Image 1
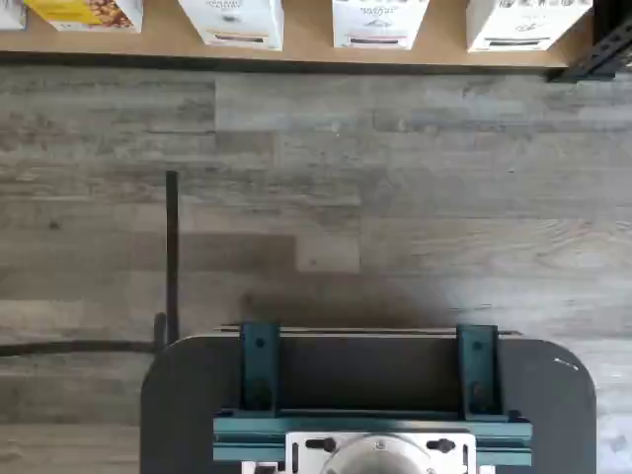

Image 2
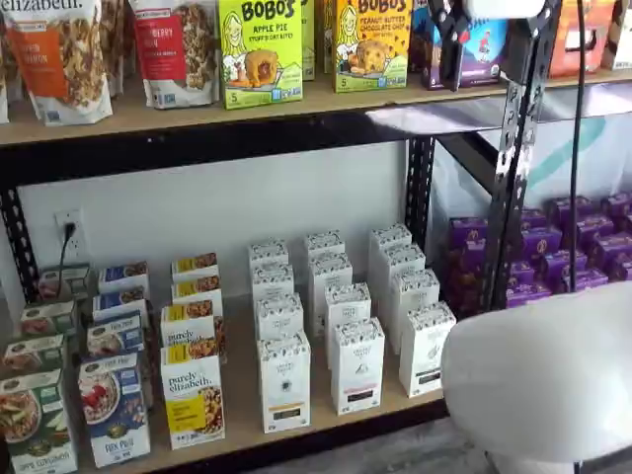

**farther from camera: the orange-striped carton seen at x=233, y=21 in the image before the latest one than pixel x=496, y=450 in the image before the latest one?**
Yes

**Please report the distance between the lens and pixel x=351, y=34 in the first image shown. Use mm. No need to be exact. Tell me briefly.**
Roughly 850mm.

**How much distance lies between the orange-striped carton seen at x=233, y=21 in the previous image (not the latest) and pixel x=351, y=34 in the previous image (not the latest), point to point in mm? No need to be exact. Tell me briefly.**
Around 167mm.

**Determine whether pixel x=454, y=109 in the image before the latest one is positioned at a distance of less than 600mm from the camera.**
No

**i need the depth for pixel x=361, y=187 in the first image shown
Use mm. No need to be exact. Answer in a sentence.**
That's 988mm.

